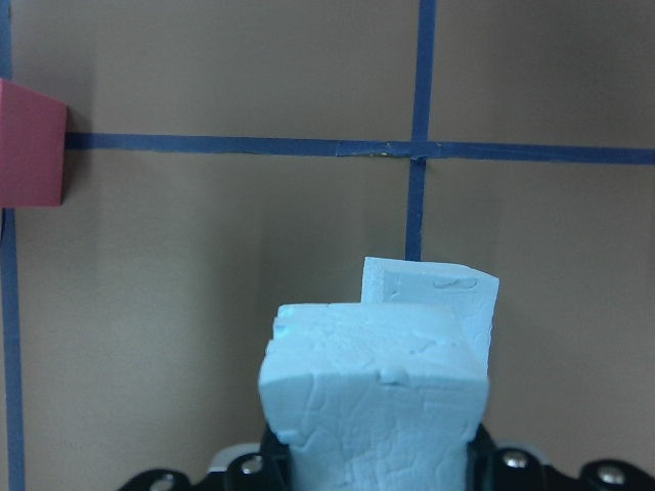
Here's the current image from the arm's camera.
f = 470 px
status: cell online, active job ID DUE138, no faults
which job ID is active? The active job ID is DUE138.
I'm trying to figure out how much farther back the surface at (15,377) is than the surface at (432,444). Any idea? About 167mm
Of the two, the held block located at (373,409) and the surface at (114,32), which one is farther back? The surface at (114,32)
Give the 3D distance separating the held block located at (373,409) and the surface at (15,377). About 265mm
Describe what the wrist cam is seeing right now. The camera looks down at a brownish-grey surface marked with crossing blue lines. A pale, whitish-blue block is between the dark gripper parts at the bottom, with another pale block just beyond it. A red block sits at the left edge.
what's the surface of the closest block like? Wrinkled and creased
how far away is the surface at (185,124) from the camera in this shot About 280mm
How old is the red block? Can't tell the red block's age from a photo.
